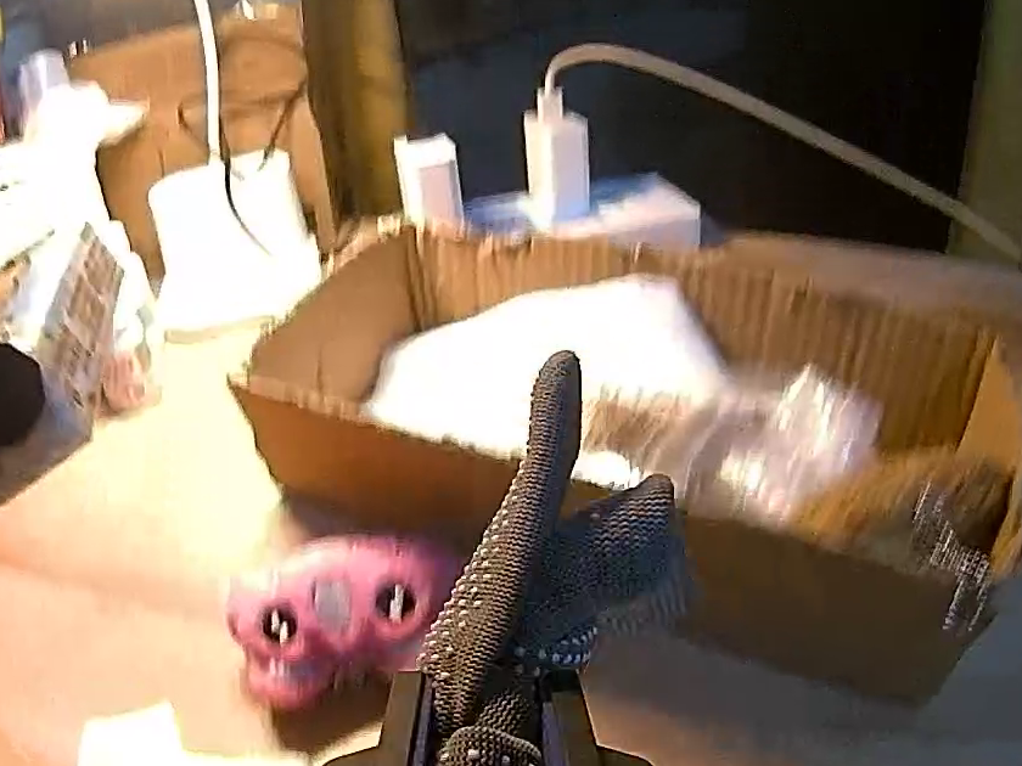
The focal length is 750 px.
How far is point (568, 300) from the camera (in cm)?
29.9
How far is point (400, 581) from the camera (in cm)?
22.7
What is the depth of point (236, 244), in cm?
41.3
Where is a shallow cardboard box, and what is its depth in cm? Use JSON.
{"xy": [807, 609], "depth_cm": 19.1}
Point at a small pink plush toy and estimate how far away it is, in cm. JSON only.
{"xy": [354, 603], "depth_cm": 22.2}
